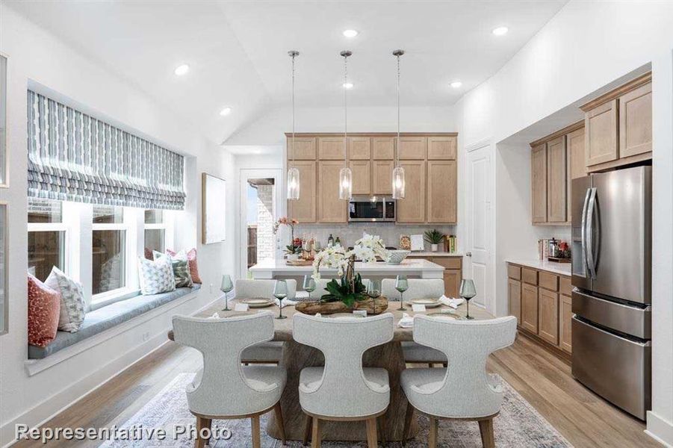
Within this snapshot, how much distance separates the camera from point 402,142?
22.2ft

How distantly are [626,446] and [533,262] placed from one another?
259 centimetres

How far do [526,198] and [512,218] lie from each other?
0.30 meters

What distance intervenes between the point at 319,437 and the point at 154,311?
113 inches

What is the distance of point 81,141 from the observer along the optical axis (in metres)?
3.67

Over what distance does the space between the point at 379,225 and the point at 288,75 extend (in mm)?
2630

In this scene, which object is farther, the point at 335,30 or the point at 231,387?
the point at 335,30

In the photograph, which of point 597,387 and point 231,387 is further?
point 597,387

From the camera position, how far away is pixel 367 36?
4.45m

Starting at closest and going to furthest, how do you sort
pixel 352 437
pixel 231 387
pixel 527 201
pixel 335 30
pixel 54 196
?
pixel 231 387, pixel 352 437, pixel 54 196, pixel 335 30, pixel 527 201

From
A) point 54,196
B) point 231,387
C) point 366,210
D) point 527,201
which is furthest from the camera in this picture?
point 366,210

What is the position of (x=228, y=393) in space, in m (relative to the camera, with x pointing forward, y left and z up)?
(2.27, 0.54, -0.84)

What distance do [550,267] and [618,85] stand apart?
1.91 m

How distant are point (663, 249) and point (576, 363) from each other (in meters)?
1.36

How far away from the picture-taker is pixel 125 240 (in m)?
4.87

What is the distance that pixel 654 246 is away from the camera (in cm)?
281

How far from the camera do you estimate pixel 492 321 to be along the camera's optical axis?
2152mm

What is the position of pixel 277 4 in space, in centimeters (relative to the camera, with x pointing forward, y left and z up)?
(377, 49, 180)

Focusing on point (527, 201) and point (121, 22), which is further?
point (527, 201)

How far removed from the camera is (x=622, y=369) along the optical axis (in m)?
3.05

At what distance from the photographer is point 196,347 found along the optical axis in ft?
7.32

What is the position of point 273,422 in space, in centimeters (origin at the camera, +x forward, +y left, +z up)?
(286, 40, -124)

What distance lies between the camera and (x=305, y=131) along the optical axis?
23.0 ft
